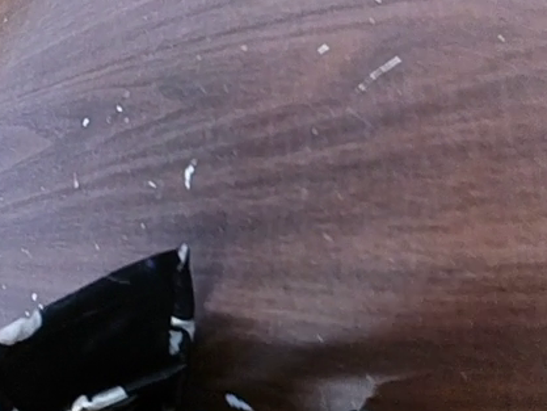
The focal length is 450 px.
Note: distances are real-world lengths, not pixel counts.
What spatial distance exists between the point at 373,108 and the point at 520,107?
0.037 m

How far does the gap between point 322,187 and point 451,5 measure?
0.193 ft

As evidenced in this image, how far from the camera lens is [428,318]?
0.093 metres

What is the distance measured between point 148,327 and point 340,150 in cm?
6.7

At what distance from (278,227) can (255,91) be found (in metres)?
0.042

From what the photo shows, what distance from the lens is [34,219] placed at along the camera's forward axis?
18.0 cm

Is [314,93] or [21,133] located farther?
[21,133]

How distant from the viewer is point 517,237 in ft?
0.282

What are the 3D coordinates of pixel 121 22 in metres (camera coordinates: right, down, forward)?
(-0.065, -0.077, 0.172)

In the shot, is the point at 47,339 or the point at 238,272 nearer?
the point at 47,339

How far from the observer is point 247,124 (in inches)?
5.02

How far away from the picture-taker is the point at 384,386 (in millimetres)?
95

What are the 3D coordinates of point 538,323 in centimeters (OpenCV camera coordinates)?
(5.6, 2.5, 8.1)

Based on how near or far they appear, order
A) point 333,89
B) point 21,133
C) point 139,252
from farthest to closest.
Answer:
point 21,133 → point 139,252 → point 333,89

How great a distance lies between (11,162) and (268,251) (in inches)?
6.45

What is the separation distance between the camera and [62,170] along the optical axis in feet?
0.571

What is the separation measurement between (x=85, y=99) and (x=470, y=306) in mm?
164

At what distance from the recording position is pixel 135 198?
147 mm

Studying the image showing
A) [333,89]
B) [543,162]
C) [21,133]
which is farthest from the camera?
[21,133]

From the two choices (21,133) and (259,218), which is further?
(21,133)

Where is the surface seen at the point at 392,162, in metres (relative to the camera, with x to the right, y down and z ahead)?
(0.028, -0.010, 0.103)

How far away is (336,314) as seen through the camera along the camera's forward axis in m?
0.105

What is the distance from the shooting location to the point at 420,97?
10.2 cm
